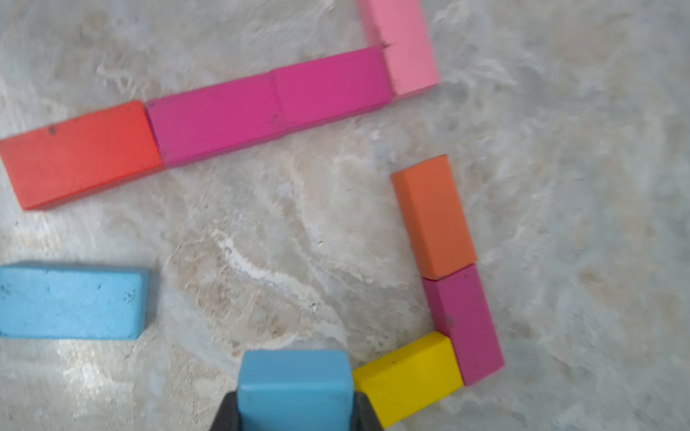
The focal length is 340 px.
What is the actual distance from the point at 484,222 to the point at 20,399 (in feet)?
0.851

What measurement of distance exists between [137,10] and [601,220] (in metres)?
0.307

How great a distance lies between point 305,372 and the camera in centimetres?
8.4

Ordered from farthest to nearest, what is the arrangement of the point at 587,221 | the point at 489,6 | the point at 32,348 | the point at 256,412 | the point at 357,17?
the point at 587,221 > the point at 489,6 > the point at 357,17 > the point at 32,348 > the point at 256,412

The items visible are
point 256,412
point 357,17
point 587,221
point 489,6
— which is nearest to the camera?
point 256,412

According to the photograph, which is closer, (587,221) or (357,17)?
(357,17)

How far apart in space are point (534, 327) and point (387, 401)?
0.115 metres

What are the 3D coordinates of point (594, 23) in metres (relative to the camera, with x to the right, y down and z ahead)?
(0.166, -0.121, 0.251)

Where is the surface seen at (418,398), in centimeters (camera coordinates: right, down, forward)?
(3.9, 9.4, 18.8)

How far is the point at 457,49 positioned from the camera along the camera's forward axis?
214 millimetres

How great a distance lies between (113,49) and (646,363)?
1.265ft

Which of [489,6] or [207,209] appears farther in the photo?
[489,6]

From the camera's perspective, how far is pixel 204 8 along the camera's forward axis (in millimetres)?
164

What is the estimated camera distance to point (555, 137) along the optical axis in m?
0.239

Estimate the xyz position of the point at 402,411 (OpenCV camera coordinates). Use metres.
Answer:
(0.030, 0.099, 0.185)

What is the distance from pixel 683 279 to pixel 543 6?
213 mm

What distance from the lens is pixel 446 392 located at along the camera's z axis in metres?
0.194

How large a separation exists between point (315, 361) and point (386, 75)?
0.144 m

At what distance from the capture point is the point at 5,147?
0.123 meters

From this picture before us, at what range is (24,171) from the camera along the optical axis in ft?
0.412

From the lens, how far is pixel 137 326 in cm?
14.1

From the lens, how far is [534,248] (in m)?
0.233
